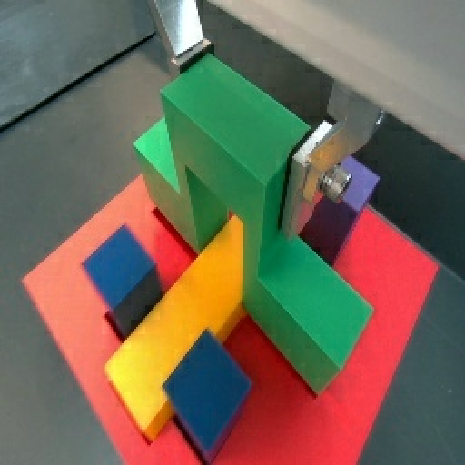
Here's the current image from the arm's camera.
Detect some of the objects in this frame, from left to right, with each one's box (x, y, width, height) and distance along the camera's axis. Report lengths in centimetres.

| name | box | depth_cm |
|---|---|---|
| red square board | [24, 178, 414, 287] | 17.4 |
| blue block | [84, 225, 78, 113] | 15.6 |
| yellow block | [105, 218, 140, 222] | 18.1 |
| blue block | [163, 331, 88, 130] | 13.2 |
| purple block | [300, 156, 80, 109] | 20.0 |

